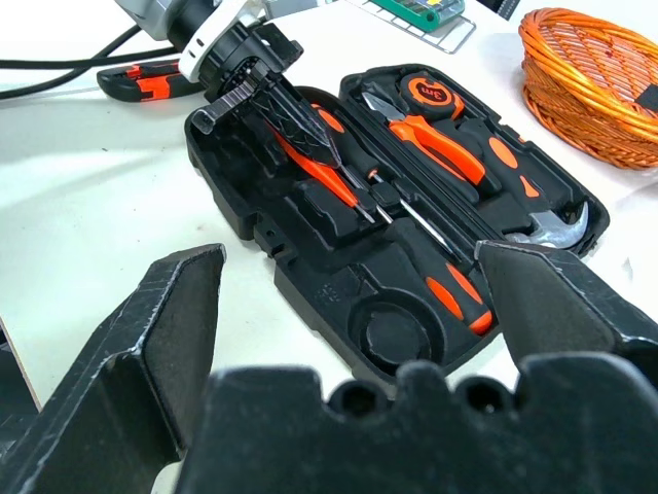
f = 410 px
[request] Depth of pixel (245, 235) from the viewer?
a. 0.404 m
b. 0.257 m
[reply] b
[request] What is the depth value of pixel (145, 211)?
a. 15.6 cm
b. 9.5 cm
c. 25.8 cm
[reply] c
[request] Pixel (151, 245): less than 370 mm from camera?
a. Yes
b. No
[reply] a
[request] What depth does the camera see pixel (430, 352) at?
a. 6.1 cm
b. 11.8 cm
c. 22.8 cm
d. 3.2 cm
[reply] c
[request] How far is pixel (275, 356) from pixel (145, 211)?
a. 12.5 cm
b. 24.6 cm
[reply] a
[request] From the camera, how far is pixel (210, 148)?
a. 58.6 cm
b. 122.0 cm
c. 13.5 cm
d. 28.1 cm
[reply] d
